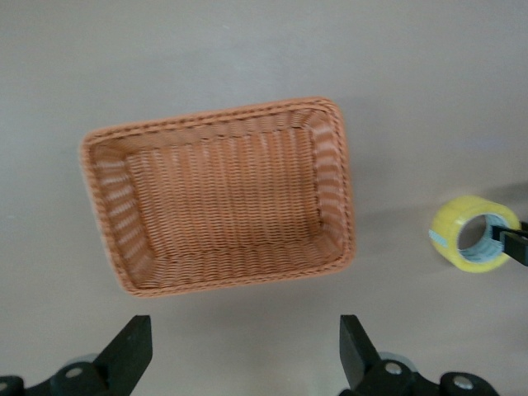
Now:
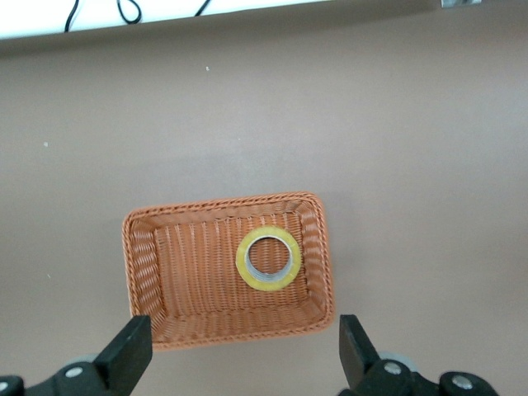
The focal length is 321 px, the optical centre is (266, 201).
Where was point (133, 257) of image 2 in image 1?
[102, 193]
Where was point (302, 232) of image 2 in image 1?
[314, 152]
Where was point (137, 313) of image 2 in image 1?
[116, 258]
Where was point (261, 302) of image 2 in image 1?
[266, 238]
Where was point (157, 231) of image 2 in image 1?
[129, 158]
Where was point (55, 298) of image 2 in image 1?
[24, 241]
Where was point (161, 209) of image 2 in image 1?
[126, 130]
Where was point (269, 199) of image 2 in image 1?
[269, 109]
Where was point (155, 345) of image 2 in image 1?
[143, 292]
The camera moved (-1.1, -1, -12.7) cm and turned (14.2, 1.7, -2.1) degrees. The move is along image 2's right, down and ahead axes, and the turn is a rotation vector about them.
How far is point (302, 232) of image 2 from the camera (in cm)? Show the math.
Match in image 1: (314, 152)
Lens distortion: small
Without the rotation = (314, 152) rotated by (-14.2, -1.7, 2.1) degrees = (304, 234)
Parallax in x = 304 - 302 = 2 px, too small to triangulate
Estimated depth ≈ 60.5 cm
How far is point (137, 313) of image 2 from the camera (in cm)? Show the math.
Match in image 1: (116, 258)
Lens distortion: small
Without the rotation = (116, 258) rotated by (-14.2, -1.7, 2.1) degrees = (88, 341)
Parallax in x = 88 - 137 = -49 px
Pixels from centre = 88 - 266 = -178 px
Depth = (focal length × move right - pixels from centre × move ahead) / parallax = (321 × (-1.1) - (-178) × (-12.7)) / (-49) = (-353.1 - 2260.6) / (-49) = -2613.7 / (-49) = 53.3 cm
